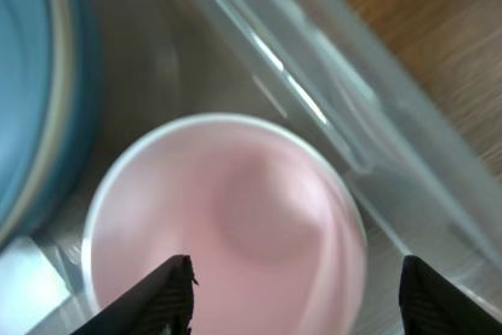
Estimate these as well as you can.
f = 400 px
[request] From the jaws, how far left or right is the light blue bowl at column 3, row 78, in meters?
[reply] 0.134 m left, roughly.
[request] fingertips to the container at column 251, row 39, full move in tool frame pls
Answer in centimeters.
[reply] The hand-frame displacement from the fingertips to the container at column 251, row 39 is 2.4 cm left, 2.8 cm up and 12.8 cm forward.
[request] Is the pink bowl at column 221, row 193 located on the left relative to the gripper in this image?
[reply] Yes
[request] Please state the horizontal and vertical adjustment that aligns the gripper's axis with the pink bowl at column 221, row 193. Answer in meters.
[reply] The gripper should go 0.032 m left and 0.023 m down.
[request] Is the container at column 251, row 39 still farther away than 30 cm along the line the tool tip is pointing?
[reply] No
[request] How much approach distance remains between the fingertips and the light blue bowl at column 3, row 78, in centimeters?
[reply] Something like 9.9 cm.
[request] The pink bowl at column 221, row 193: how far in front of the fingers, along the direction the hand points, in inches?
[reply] I'd say 2.7 in.
